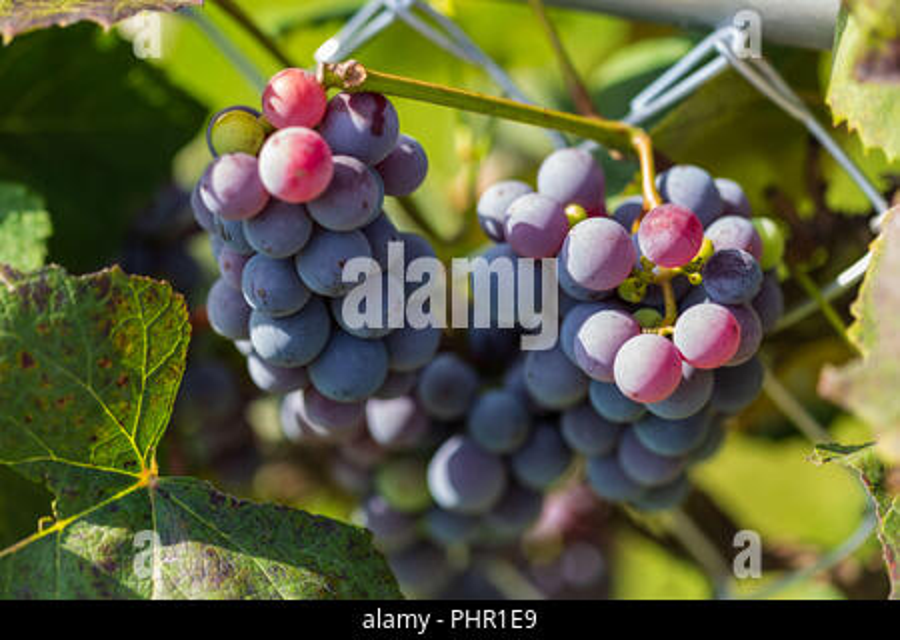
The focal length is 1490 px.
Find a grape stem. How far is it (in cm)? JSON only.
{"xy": [503, 109], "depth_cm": 33.2}
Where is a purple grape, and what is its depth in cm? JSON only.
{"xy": [361, 127], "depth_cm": 31.8}
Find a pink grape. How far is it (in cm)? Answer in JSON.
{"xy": [297, 165], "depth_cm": 30.6}
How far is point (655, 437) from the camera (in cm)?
36.5
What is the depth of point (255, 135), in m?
0.318
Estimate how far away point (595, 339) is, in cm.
33.3
